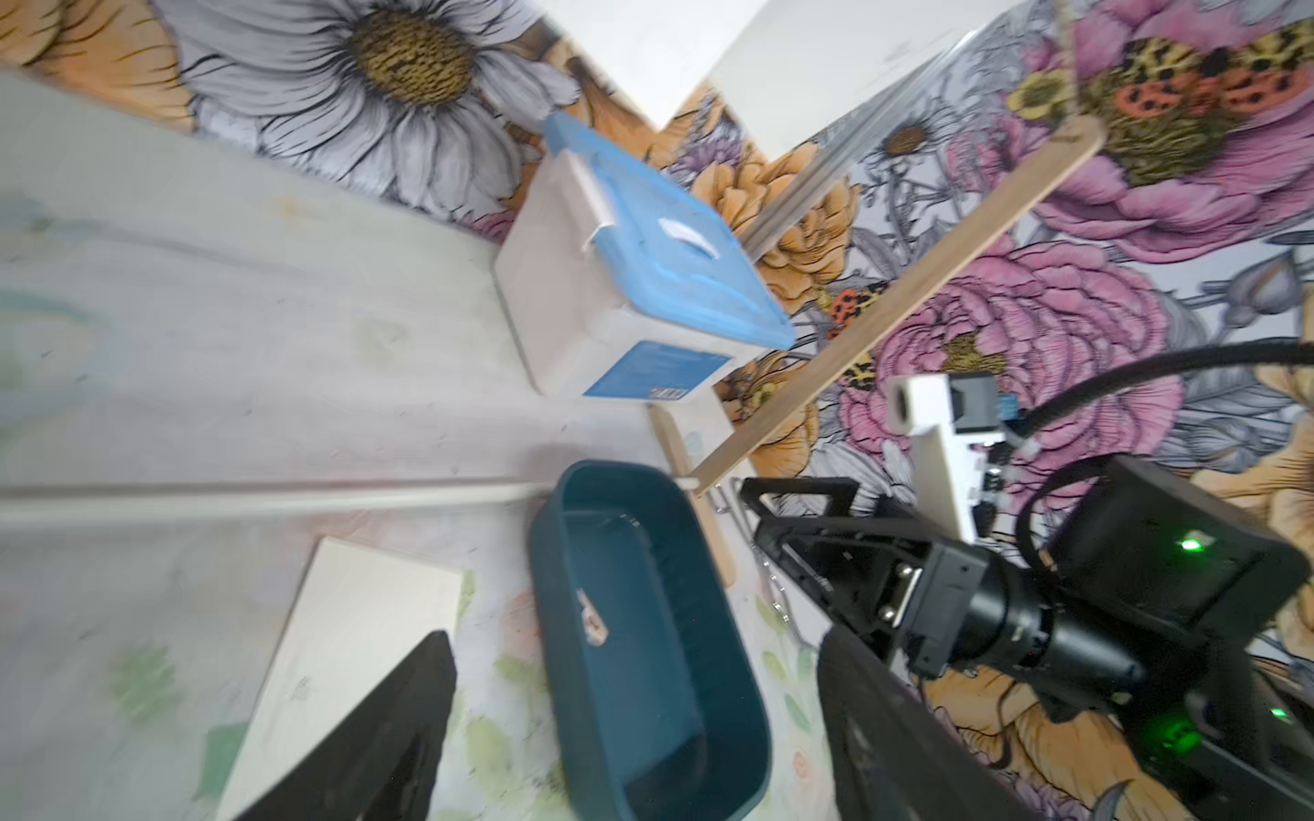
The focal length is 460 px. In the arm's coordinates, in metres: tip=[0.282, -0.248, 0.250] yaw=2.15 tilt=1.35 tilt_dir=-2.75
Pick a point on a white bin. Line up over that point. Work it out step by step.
White bin: pixel (640, 306)
Spot straight below the gripper: (323, 807)
Offset right in the picture ≈ 0.067 m
Offset up in the picture ≈ 0.289 m
Picture right, in the arm's axes = (cos(yaw), sin(yaw)) = (cos(2.15), sin(2.15)) = (-0.547, 0.837)
Picture up, in the arm's axes = (-sin(yaw), cos(yaw)) = (-0.837, -0.547)
Move = offset right * picture right + offset up * picture up = 0.067 * (-0.547, 0.837) + 0.289 * (-0.837, -0.547) = (-0.279, -0.102) m
New position = tip + move = (0.282, -0.248) + (-0.279, -0.102) = (0.003, -0.350) m
Length of the move = sqrt((-0.279)^2 + (-0.102)^2) = 0.297 m
Lined up before the move (within 0.02 m)? 0.297 >= 0.02, so no
